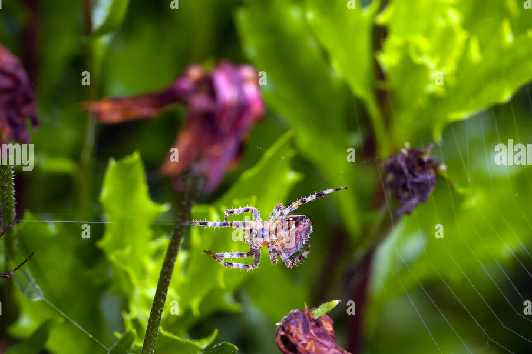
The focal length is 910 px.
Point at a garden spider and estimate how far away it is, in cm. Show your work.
Position in the image: (270, 233)
Edge pixels: (205, 250), (346, 187)
Size in the image = sqrt((346 - 205)**2 + (250 - 187)**2) = 154 px
Real size ~ 3.2 cm
Depth = focal length * real size / size in the image = 910 * 3.2 / 154 = 18.9 cm
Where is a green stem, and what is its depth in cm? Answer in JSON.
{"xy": [158, 316], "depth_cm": 15.7}
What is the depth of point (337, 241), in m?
0.270
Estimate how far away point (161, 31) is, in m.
0.265
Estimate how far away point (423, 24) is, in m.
0.218
